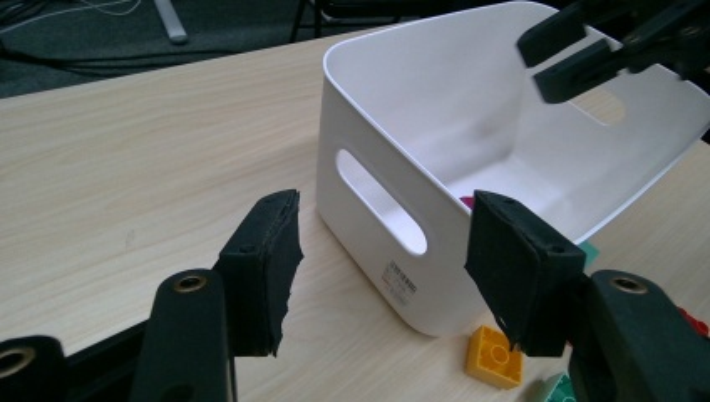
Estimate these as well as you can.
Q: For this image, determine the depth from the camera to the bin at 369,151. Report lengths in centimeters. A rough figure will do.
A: 21 cm
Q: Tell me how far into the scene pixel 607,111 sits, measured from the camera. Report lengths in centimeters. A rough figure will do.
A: 52 cm
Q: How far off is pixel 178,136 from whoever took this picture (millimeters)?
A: 362 mm
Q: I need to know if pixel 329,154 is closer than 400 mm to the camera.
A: yes
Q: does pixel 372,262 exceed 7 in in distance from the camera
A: yes
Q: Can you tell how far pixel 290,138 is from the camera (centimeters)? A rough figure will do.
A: 38 cm
